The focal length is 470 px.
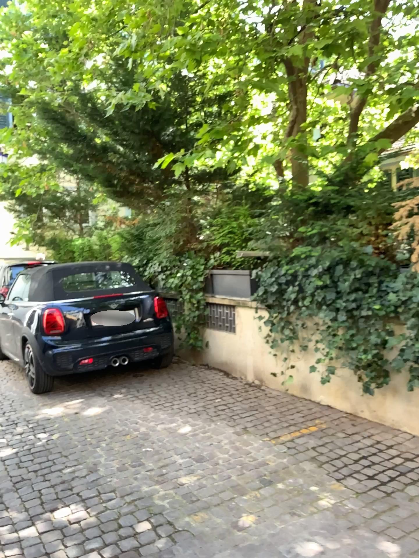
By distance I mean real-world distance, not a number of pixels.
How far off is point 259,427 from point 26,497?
1784mm

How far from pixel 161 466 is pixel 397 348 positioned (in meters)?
1.91

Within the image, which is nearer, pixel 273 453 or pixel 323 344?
pixel 273 453

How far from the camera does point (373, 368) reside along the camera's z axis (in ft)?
12.1

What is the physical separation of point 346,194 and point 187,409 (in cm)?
240

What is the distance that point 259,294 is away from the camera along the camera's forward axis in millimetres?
4652

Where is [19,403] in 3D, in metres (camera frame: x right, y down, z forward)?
(-1.92, 1.27, 4.72)

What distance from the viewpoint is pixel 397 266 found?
3.64 metres

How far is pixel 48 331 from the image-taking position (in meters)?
4.95

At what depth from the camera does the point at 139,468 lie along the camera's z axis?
10.4 feet

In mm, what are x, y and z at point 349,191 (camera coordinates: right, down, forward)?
(1192, -735, 4031)

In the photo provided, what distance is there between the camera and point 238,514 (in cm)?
255

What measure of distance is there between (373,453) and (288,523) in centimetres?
106

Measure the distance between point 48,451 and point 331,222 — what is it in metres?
2.99

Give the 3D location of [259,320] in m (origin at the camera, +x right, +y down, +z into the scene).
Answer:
(0.49, 0.43, 4.69)

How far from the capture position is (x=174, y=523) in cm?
250

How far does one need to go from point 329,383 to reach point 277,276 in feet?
3.60

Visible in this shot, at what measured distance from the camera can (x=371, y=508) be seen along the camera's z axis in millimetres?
2564

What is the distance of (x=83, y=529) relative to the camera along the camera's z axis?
2.49 metres
